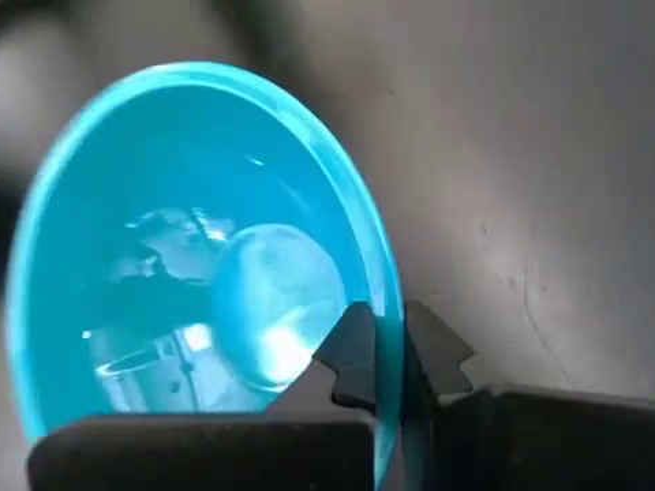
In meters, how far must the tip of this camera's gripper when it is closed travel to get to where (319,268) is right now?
0.06

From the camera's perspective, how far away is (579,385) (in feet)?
0.64

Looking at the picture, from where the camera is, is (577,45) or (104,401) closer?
(104,401)

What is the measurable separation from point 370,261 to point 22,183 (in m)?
0.32

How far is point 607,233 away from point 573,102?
0.07 m

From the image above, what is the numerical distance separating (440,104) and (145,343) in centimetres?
19.2

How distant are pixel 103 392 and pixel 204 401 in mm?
37

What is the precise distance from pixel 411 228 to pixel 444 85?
0.09 metres

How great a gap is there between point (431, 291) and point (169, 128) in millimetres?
142

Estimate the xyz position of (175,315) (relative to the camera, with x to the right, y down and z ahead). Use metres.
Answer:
(-0.063, 0.029, 0.181)

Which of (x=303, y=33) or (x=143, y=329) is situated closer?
(x=143, y=329)

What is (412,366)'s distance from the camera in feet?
0.23

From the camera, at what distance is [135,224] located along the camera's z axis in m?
0.17

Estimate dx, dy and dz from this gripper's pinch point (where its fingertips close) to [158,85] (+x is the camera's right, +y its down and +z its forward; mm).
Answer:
(-59, -66, 20)

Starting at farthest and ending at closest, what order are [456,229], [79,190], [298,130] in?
[456,229] > [79,190] > [298,130]

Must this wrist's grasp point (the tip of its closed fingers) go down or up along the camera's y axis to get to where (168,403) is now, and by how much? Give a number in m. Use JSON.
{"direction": "down", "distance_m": 0.042}

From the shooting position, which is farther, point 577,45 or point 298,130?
point 577,45

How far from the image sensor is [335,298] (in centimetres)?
16.5

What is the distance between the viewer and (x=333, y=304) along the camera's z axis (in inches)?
6.52

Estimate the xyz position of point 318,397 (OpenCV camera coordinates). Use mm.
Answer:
(-1, 21, 61)

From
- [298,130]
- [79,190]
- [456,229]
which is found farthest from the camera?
[456,229]

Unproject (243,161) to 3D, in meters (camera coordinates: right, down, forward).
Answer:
(-0.030, -0.029, 0.155)

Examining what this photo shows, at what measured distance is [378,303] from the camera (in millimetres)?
97

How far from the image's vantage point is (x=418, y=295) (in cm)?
22.2

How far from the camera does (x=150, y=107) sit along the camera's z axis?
5.43 inches

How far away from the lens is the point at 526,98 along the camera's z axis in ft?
0.77

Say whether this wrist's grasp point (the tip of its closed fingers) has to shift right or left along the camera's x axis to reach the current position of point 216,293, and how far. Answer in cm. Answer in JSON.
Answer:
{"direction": "left", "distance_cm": 5.5}
